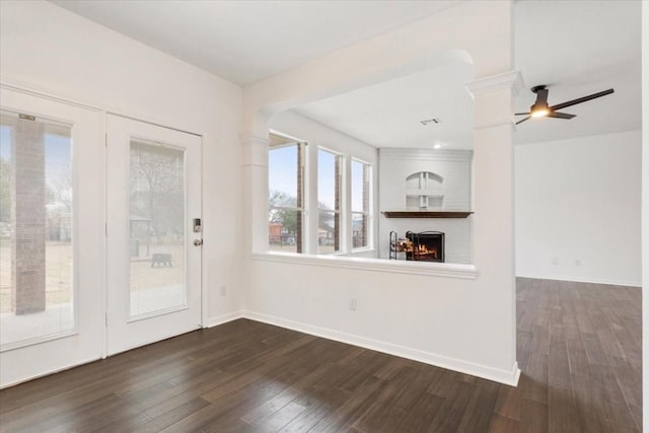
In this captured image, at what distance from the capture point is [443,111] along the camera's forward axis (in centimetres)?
461

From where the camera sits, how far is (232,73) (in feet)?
11.5

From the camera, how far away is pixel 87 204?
100 inches

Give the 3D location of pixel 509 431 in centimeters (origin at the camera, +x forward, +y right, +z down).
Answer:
(172, 99, 115)

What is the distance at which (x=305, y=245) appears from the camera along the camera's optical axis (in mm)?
5145

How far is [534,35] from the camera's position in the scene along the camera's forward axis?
2793mm

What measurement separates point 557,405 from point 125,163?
143 inches

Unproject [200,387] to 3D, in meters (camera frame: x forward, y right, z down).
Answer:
(2.17, -0.84, 1.16)

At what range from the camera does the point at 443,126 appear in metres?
5.40

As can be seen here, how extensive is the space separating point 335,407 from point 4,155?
2.73 meters

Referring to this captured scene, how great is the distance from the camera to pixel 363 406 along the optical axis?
196 centimetres

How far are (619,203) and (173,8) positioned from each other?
7478 mm

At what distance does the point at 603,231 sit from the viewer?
5.98 meters

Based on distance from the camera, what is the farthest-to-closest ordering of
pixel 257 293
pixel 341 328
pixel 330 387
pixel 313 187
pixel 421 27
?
1. pixel 313 187
2. pixel 257 293
3. pixel 341 328
4. pixel 421 27
5. pixel 330 387

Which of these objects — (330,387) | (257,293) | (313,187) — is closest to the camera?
(330,387)

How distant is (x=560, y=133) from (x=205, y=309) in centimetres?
657

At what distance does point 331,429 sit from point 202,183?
2.59 meters

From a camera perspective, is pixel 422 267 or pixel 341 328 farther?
pixel 341 328

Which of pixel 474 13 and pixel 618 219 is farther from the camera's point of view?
pixel 618 219

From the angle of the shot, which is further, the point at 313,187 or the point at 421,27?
the point at 313,187

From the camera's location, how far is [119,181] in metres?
2.74

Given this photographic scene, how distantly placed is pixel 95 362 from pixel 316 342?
70.9 inches

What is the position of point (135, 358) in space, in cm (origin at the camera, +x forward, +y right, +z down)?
(262, -155, 116)
